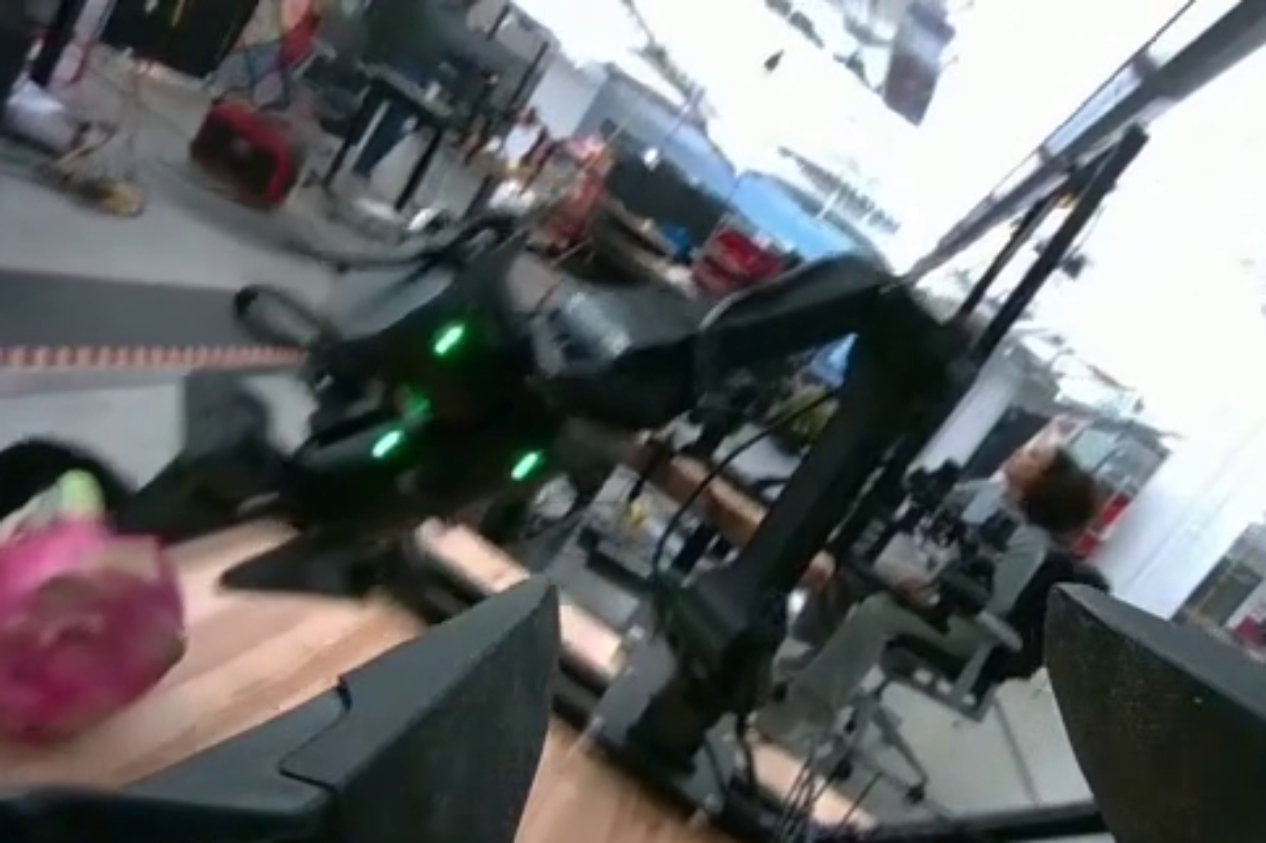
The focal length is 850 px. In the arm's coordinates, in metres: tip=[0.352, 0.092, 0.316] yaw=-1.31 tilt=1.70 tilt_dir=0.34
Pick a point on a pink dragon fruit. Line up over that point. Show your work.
Pink dragon fruit: at (74, 640)
Spot straight below the gripper: below the picture
Offset right in the picture ≈ -0.202 m
Offset up in the picture ≈ 0.248 m
Picture right, in the arm's axes = (cos(yaw), sin(yaw)) = (cos(-1.31), sin(-1.31)) = (0.258, -0.966)
Picture up, in the arm's axes = (-sin(yaw), cos(yaw)) = (0.966, 0.258)
Move = offset right × picture right + offset up × picture up = -0.202 × (0.258, -0.966) + 0.248 × (0.966, 0.258) = (0.187, 0.259) m
New position = tip + move = (0.352, 0.092) + (0.187, 0.259) = (0.539, 0.351) m
Length of the move = √(0.187² + 0.259²) = 0.319 m
Lined up to begin with (within 0.02 m)? 0.319 ≥ 0.02, so no
